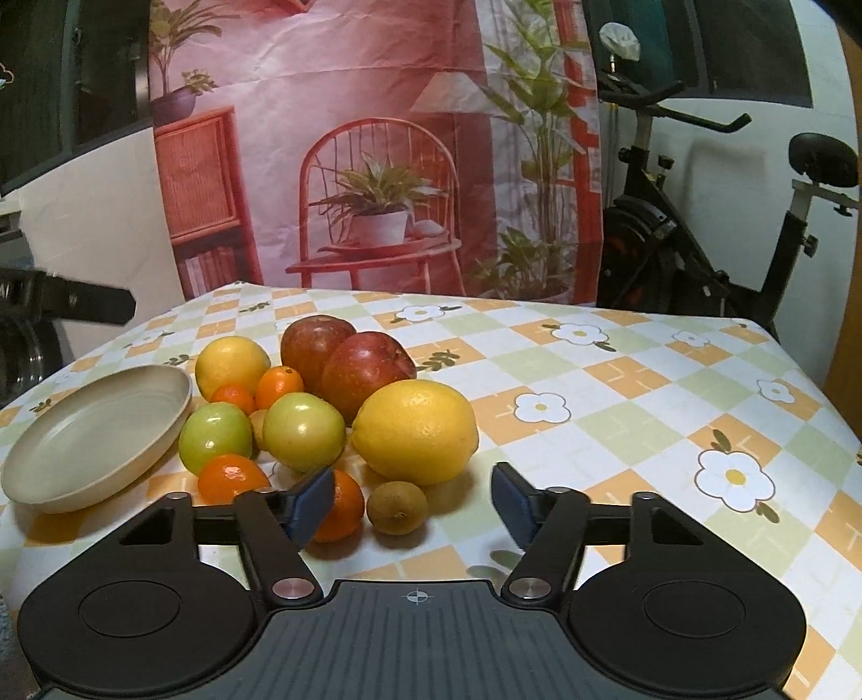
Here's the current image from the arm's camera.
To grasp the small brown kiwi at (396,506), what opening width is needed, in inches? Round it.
About 1 inch

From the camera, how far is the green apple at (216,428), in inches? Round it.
About 8 inches

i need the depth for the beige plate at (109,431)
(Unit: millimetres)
About 273 millimetres

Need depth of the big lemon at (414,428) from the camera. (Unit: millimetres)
About 185 millimetres

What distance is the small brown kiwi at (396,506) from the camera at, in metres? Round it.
About 0.17 metres

